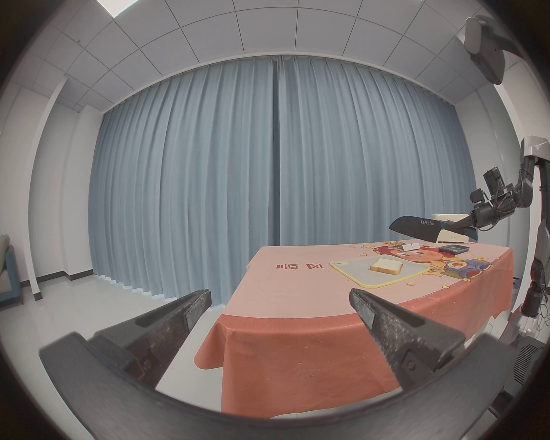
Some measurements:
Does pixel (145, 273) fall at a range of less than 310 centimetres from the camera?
Yes.
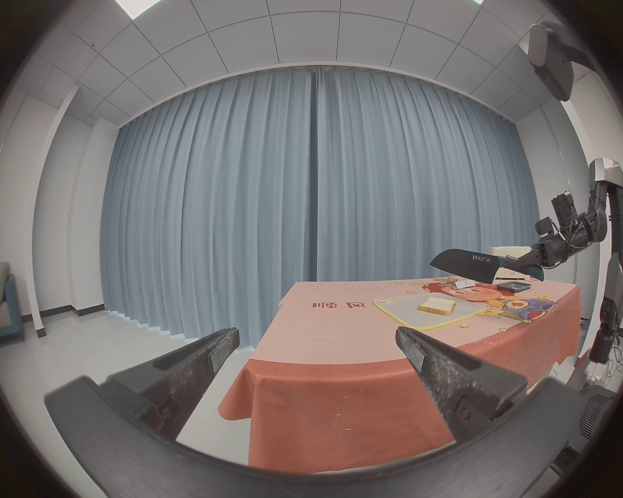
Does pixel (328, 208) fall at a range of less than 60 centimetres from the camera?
No.
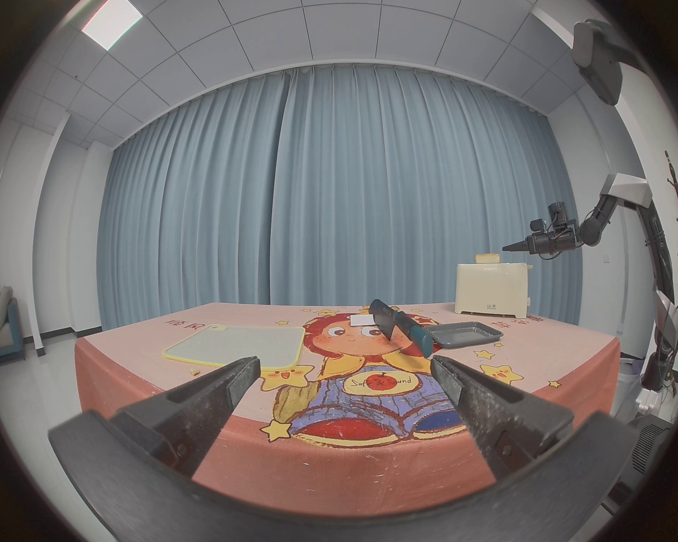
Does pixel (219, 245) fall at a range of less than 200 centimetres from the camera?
Yes.
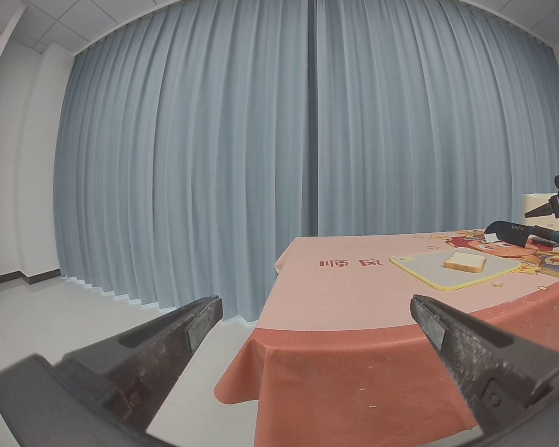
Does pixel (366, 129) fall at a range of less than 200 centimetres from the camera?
Yes.
